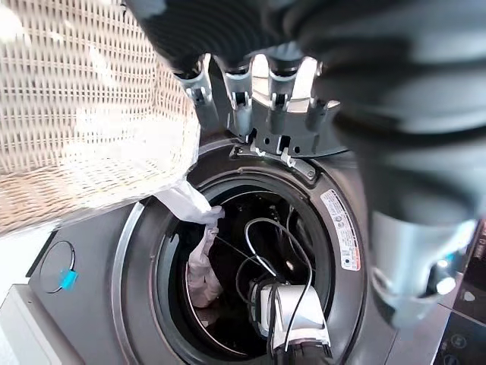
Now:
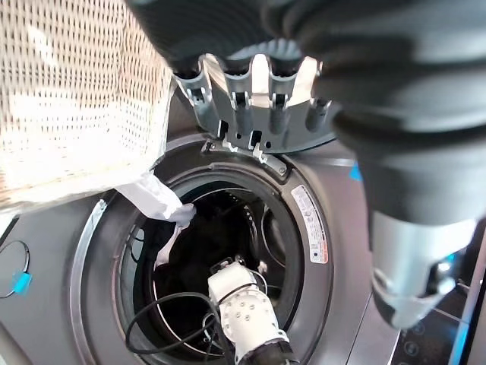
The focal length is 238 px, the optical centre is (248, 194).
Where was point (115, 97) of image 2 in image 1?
[151, 110]
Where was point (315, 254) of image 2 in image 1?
[347, 261]
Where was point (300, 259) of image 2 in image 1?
[330, 264]
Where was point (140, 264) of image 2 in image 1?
[173, 263]
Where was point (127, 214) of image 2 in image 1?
[162, 217]
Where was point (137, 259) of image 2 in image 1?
[171, 259]
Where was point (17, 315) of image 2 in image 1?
[65, 309]
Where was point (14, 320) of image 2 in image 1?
[62, 314]
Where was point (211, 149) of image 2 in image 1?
[239, 153]
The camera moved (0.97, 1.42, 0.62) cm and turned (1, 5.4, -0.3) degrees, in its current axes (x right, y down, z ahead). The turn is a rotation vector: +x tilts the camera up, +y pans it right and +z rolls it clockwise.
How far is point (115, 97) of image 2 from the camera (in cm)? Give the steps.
Same point in image 1: (151, 110)
Lens distortion: small
With the camera's turn undone = (151, 110) rotated by (-1, -5.4, 0.3) degrees = (125, 110)
Shift in y = 110 - 97 = 13 px
Pixels from centre = 110 - 194 = -84 px
Depth = (focal length * move down - pixels from centre * move ahead) / shift = (238 * 1.42 - (-84) * 0.62) / 13 = (337.96 - (-52.08)) / 13 = 390.04 / 13 = 30.0 cm
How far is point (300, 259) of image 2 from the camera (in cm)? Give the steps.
Same point in image 1: (330, 264)
Lens distortion: small
With the camera's turn undone = (330, 264) rotated by (-1, -5.4, 0.3) degrees = (306, 267)
Shift in y = 267 - 259 = 8 px, too small to triangulate
Depth by eye ~ 33.8 cm
